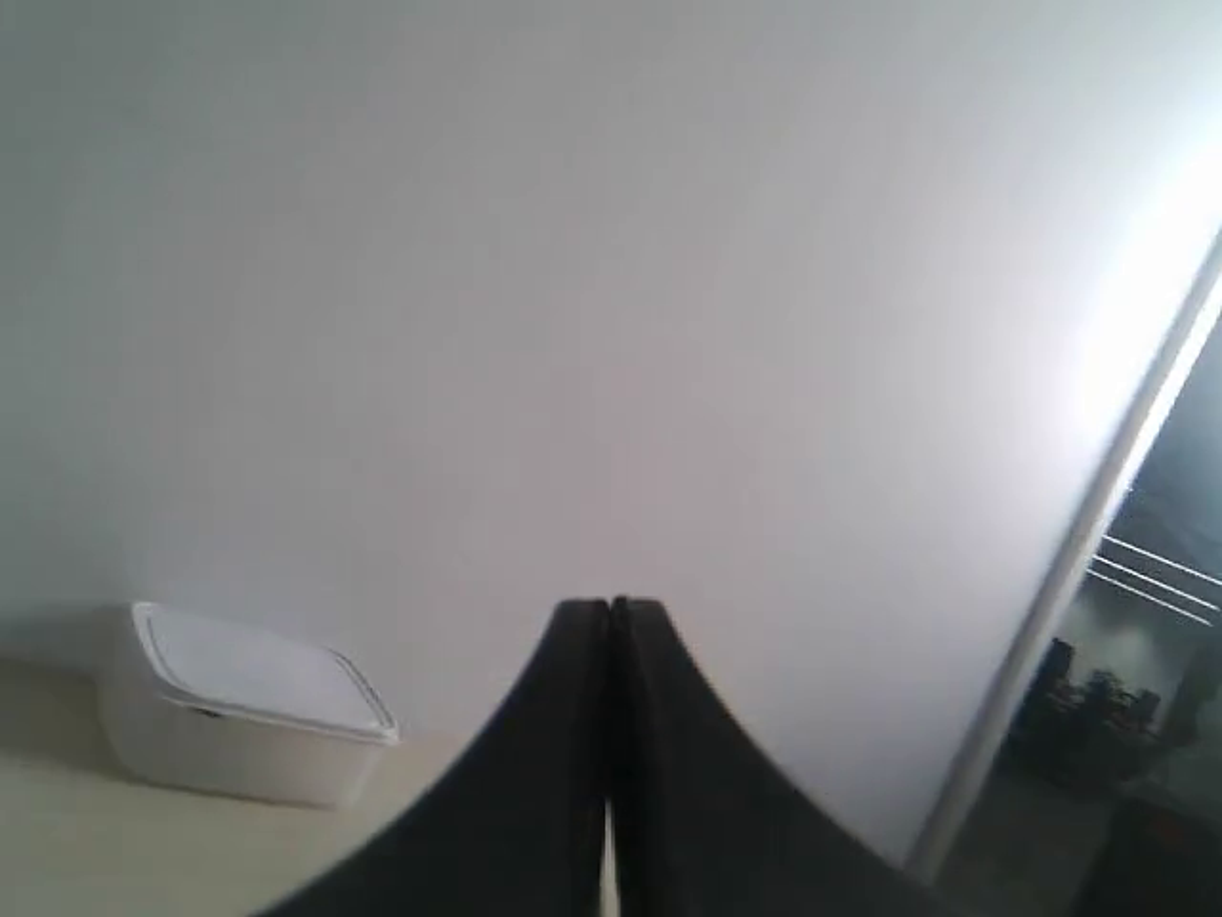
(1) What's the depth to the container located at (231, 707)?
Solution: around 23.6 inches
